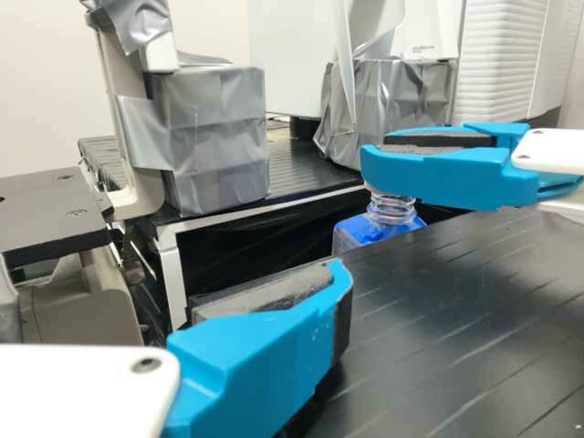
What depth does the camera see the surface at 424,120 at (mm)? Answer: 410
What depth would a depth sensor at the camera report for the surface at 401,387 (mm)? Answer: 153
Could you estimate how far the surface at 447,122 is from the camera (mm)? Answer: 434
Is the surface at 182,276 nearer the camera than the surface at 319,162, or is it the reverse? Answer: surface at 182,276
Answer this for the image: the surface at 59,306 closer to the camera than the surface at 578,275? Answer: Nope.
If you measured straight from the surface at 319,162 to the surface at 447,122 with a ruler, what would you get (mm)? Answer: 151
